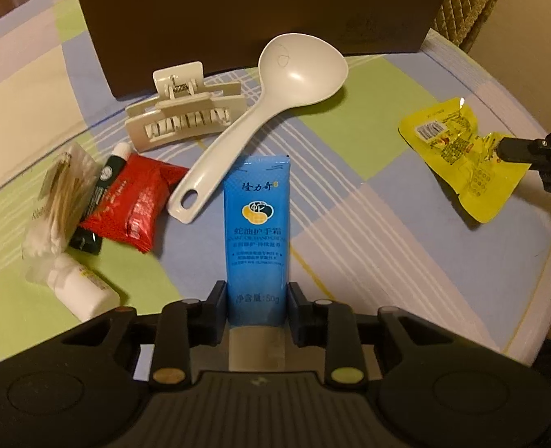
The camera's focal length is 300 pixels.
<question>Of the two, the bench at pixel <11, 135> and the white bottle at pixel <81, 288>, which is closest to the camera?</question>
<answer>The white bottle</answer>
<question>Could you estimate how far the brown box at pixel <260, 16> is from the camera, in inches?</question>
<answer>8.0 inches</answer>
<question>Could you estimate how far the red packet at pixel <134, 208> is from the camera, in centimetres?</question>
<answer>16.6 centimetres</answer>
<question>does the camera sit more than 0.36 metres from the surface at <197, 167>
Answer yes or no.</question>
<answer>No</answer>
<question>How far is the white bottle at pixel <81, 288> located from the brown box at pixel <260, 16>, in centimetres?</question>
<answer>23.2 centimetres</answer>
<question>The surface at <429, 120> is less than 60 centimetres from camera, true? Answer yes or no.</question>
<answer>Yes</answer>
